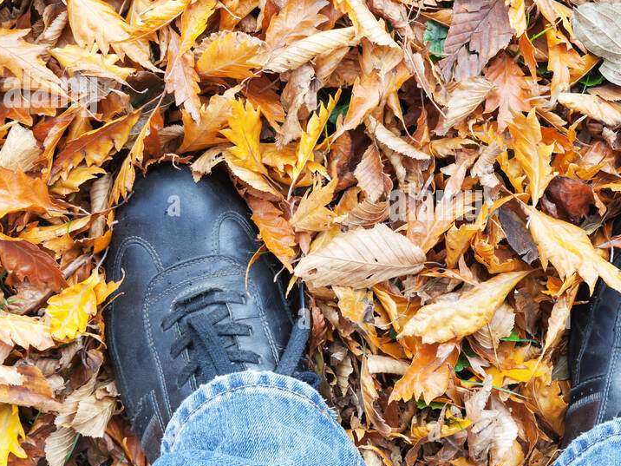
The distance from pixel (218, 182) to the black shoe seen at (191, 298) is 0.076 meters.
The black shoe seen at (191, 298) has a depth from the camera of 0.570 meters.
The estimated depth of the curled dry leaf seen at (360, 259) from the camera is 0.522 meters.
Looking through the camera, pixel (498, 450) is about 0.543 meters away.
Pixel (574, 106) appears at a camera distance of 0.529 meters.
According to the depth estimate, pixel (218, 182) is 0.564 meters from the camera.
